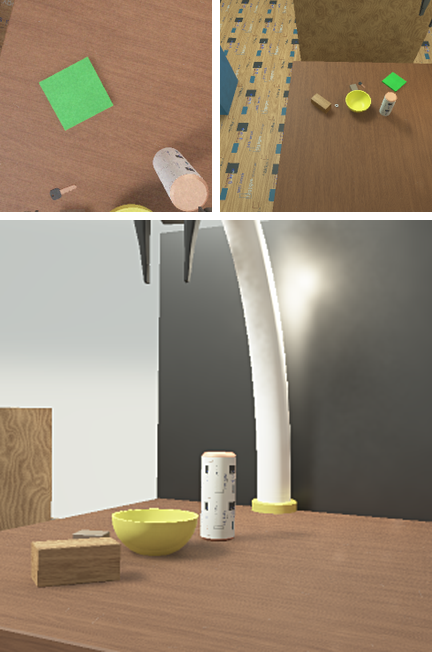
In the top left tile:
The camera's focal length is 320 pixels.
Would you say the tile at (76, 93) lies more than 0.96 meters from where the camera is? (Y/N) N.
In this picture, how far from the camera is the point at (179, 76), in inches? Approximately 21.4 inches.
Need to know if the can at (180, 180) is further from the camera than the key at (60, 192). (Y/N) N.
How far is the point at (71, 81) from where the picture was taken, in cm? Approximately 53.1 centimeters.
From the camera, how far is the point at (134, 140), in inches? Approximately 22.0 inches.
